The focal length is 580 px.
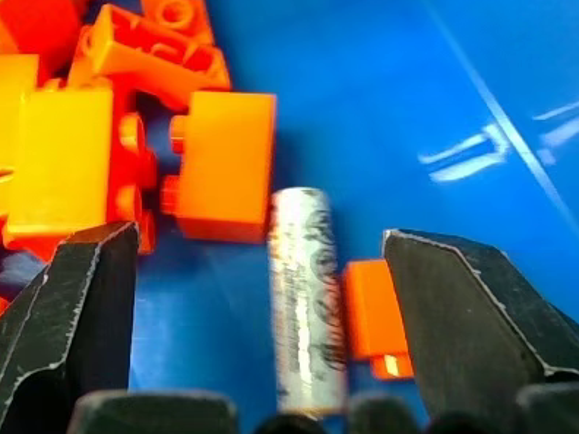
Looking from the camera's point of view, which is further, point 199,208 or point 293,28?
point 293,28

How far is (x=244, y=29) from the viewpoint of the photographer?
6.13 inches

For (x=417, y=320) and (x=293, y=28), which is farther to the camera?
(x=293, y=28)

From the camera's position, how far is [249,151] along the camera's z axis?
0.411ft

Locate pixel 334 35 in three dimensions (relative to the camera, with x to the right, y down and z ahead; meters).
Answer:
(0.011, -0.048, 0.157)

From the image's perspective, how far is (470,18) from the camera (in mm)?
147

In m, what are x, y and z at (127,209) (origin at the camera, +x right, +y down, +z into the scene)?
(-0.032, -0.001, 0.110)

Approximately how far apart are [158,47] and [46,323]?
0.082 meters

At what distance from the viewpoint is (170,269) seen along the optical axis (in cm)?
12.8

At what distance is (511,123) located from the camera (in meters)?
0.147

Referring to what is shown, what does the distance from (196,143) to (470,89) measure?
0.240ft

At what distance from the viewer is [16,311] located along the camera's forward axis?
0.069 metres

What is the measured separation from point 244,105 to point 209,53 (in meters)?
0.019

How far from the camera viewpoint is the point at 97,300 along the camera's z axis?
7.8 cm

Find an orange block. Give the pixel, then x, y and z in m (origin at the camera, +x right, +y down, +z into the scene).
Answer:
[373, 316], at (0.016, 0.019, 0.114)

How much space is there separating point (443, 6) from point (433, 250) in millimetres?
85

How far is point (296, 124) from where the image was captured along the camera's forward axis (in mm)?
145

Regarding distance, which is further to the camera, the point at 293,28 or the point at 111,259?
the point at 293,28
